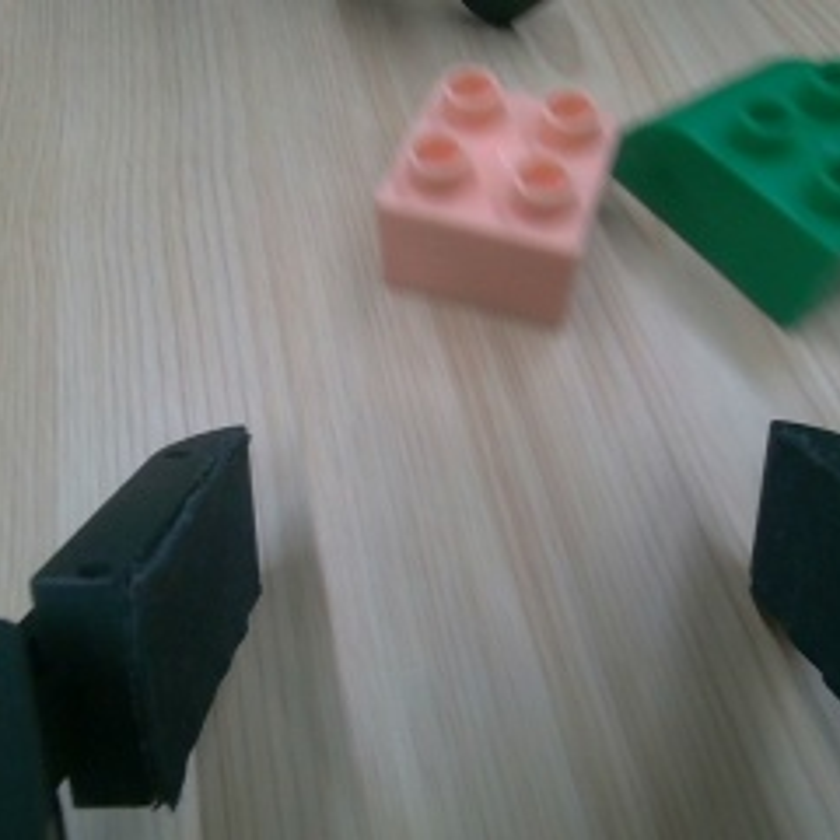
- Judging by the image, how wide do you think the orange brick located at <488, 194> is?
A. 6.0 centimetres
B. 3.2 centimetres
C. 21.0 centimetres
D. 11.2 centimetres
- B
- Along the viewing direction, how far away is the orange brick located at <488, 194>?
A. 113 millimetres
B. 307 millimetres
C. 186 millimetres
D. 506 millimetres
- A
